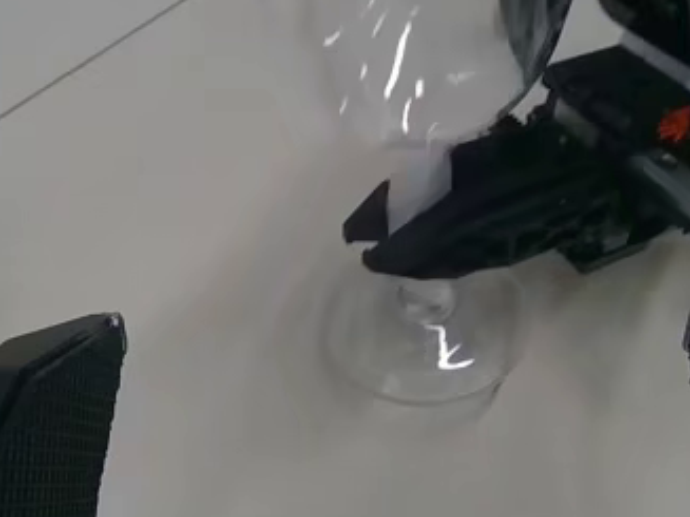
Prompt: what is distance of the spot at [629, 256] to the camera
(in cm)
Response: about 30.2 cm

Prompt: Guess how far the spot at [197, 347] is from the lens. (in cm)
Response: about 27.9 cm

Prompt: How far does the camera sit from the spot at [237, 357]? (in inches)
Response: about 10.9 in

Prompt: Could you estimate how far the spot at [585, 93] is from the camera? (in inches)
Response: about 9.7 in

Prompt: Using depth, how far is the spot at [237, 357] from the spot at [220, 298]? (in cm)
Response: about 2.7 cm

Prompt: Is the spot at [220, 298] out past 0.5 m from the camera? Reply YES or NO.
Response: NO

